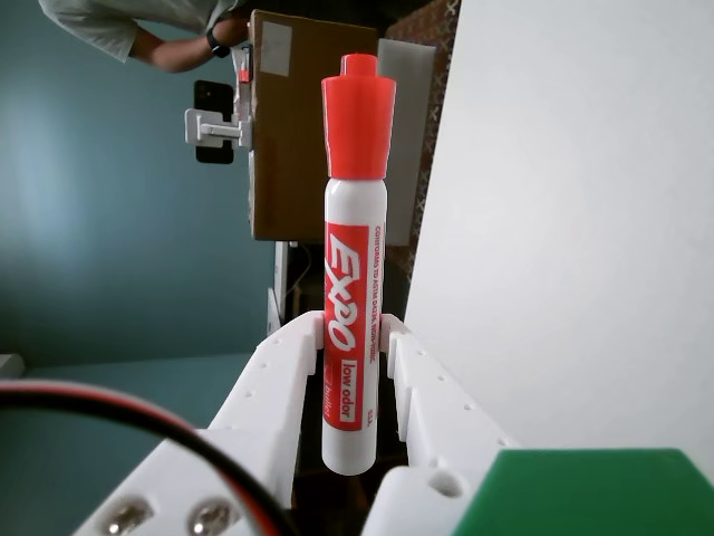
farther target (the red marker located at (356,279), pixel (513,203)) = pixel (513,203)
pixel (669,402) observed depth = 9.3 inches
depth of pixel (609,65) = 10.4 inches
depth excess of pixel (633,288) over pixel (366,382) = 4.2 inches
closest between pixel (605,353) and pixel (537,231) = pixel (605,353)
